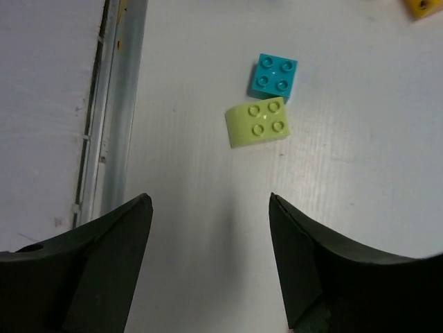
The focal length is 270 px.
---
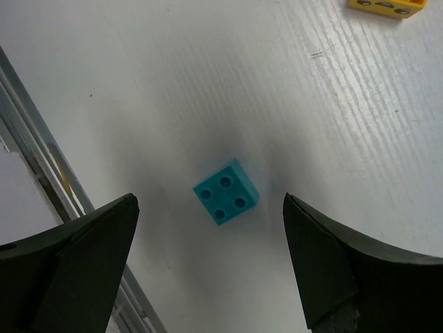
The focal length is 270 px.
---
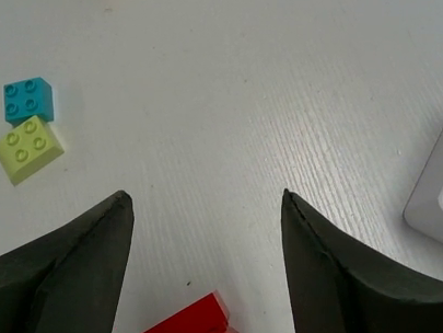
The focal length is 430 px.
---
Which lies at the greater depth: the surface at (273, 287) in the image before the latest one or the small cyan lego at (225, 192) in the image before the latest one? The farther one is the surface at (273, 287) in the image before the latest one.
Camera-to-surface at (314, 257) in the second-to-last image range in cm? Somewhere near 10.1 cm.
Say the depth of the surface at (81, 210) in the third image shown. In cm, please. Roughly 33.1 cm.
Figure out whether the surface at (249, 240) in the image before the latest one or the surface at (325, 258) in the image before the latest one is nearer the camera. The surface at (325, 258) in the image before the latest one is nearer the lens.
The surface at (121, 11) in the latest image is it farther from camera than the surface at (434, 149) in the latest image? Yes.
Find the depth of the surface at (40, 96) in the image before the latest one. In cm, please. The depth is 21.1 cm.
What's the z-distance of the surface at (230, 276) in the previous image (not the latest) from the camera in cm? The camera is 21.4 cm from the surface at (230, 276) in the previous image (not the latest).
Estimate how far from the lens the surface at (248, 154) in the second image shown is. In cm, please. Maybe 18.6 cm.
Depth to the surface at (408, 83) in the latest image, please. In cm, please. I'd say 32.7 cm.
